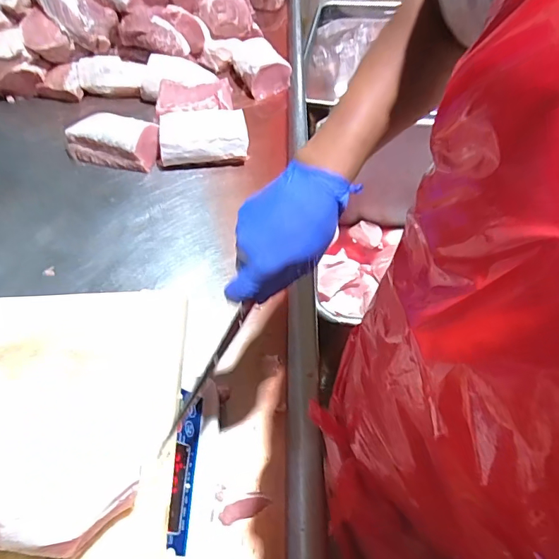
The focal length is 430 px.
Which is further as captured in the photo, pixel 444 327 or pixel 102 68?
pixel 102 68

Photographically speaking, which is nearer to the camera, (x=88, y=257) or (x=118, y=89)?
(x=88, y=257)

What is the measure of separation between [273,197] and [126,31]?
0.898 meters

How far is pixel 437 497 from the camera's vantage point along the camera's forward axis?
28.3 centimetres

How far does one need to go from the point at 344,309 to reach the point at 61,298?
2.856ft

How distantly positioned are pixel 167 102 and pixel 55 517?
0.821 m

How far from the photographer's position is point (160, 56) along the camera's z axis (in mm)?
1006

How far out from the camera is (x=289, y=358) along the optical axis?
617 mm

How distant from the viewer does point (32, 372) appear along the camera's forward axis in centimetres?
42.9

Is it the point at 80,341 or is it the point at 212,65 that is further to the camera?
the point at 212,65

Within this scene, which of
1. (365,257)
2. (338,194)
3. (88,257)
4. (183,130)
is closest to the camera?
(338,194)

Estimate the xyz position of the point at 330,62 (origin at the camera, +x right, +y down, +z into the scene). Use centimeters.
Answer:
(17.7, -75.0, 149.0)

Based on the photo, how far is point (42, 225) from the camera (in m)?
0.801

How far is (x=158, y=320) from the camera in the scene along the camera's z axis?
1.528ft

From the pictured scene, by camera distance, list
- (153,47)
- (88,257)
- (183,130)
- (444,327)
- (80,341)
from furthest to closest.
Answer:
(153,47) → (183,130) → (88,257) → (80,341) → (444,327)

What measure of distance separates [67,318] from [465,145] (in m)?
0.418

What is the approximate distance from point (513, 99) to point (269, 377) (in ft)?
1.606

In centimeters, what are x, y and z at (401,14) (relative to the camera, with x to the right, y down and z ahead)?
(10.8, -23.3, 38.0)

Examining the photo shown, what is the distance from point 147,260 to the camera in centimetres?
74.3

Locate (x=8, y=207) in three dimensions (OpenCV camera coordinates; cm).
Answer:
(-52.9, -14.0, 84.2)

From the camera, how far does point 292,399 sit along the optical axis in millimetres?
582

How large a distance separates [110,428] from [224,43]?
103.9 centimetres

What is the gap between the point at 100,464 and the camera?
358 mm
